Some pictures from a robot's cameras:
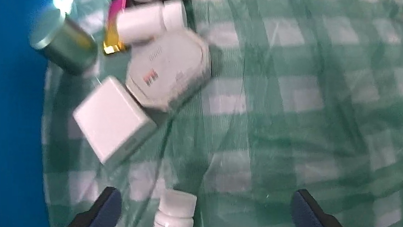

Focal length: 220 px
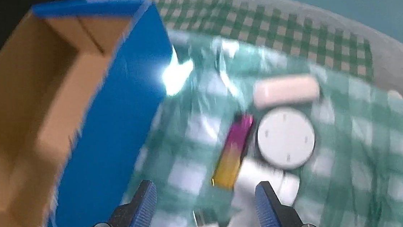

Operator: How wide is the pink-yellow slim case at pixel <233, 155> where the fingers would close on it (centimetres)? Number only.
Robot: 2.3
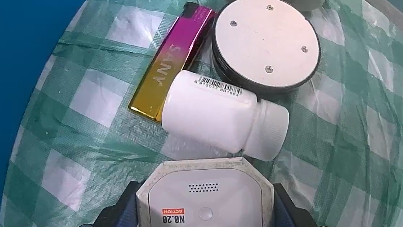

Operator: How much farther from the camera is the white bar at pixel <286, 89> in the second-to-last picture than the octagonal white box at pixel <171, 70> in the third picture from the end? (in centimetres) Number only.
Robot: 4.9
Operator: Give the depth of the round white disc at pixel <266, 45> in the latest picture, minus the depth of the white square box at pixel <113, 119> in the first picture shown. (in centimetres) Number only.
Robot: -4.8
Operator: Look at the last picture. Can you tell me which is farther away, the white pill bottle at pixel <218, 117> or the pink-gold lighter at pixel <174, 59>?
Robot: pink-gold lighter
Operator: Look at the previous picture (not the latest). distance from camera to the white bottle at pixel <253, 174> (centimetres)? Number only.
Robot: 19.1
